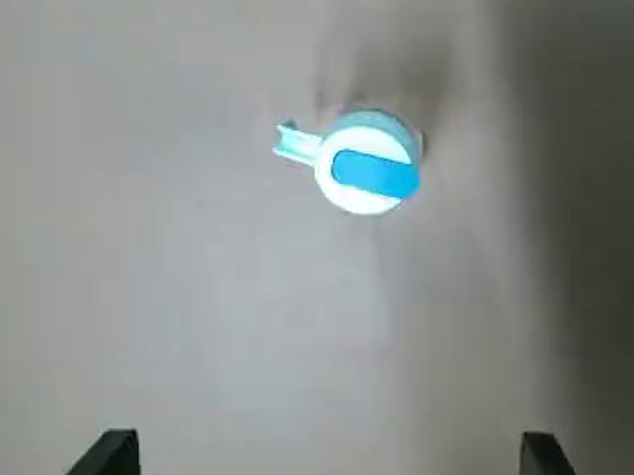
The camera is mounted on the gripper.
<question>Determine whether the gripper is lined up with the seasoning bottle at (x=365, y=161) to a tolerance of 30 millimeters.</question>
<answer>no</answer>
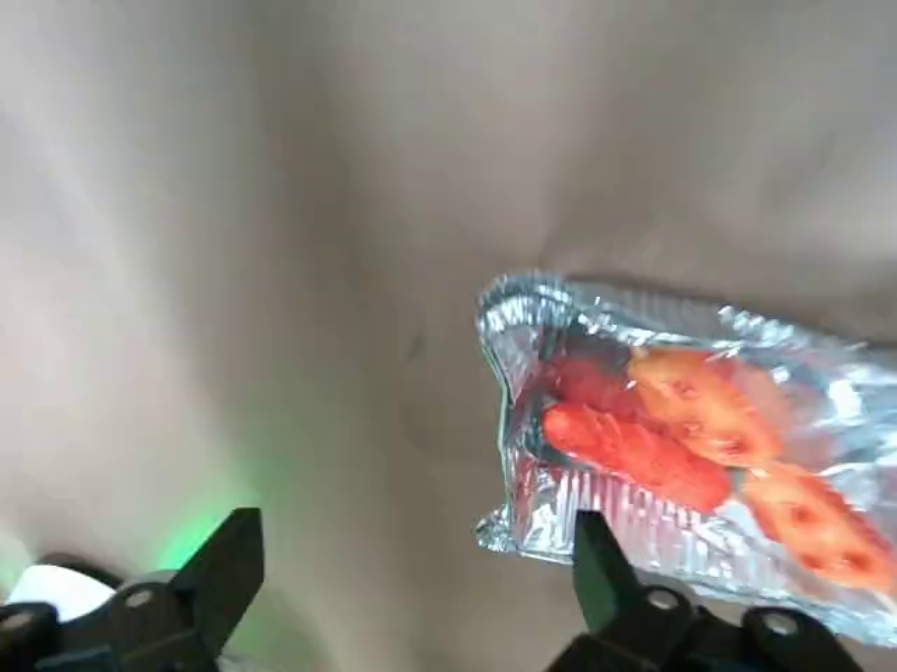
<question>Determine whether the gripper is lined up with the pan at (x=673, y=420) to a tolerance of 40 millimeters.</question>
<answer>no</answer>
